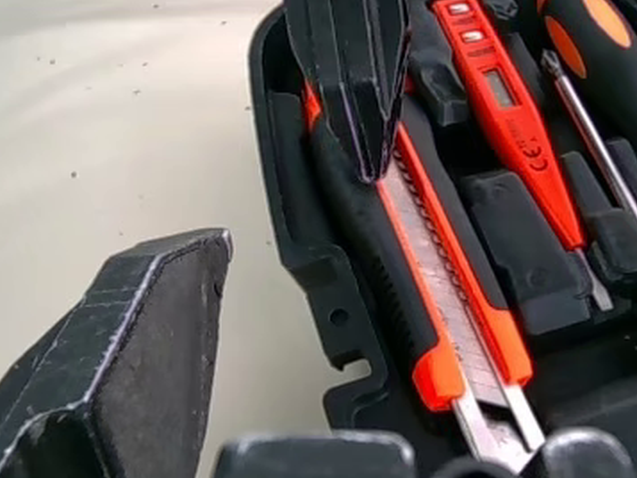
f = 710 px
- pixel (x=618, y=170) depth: 203 mm
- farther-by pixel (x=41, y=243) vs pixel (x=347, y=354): 64 mm
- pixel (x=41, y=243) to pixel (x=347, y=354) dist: 119 mm
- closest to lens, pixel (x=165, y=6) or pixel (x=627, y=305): pixel (x=627, y=305)
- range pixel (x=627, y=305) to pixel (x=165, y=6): 214 mm
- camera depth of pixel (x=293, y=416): 201 mm
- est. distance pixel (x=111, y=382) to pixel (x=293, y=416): 141 mm
